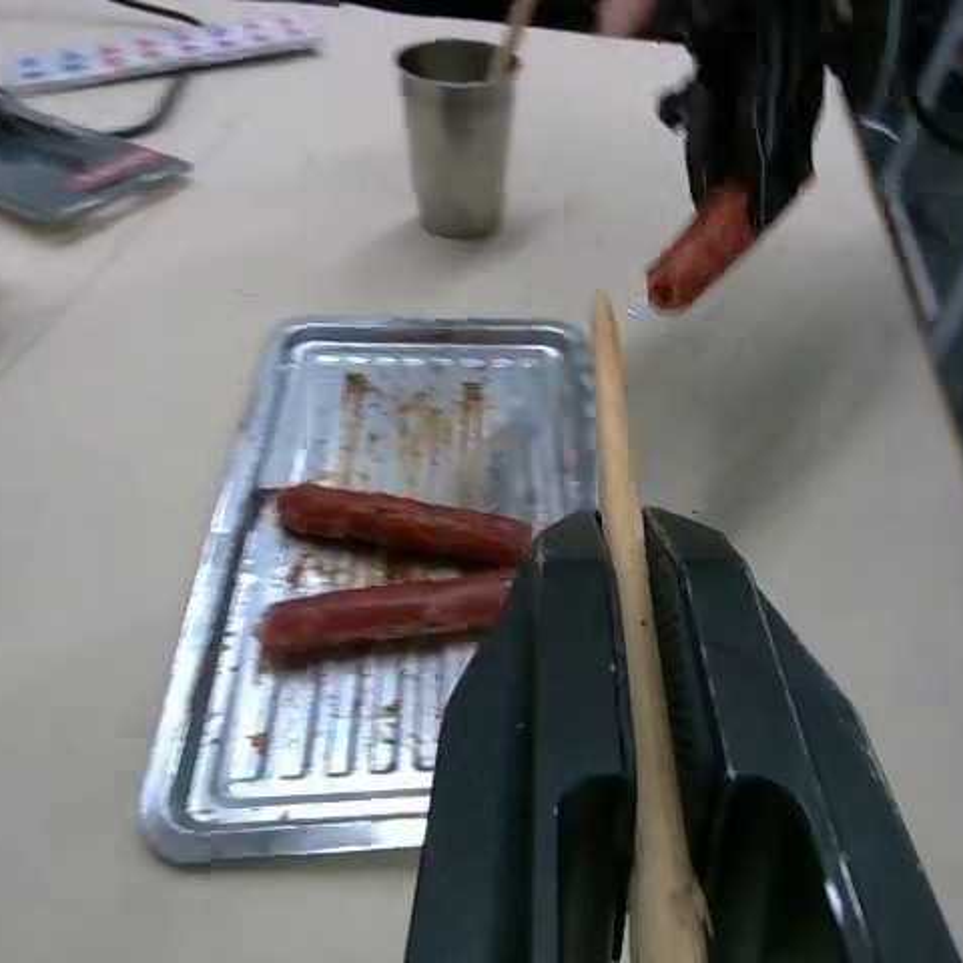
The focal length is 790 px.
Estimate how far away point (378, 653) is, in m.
0.257
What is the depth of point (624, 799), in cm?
6.0
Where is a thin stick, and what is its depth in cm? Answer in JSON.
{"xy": [669, 911], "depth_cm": 6.1}
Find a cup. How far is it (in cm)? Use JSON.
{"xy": [454, 109], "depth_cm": 40.1}
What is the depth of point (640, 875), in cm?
6.3
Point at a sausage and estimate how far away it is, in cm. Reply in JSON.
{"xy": [311, 510], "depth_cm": 27.6}
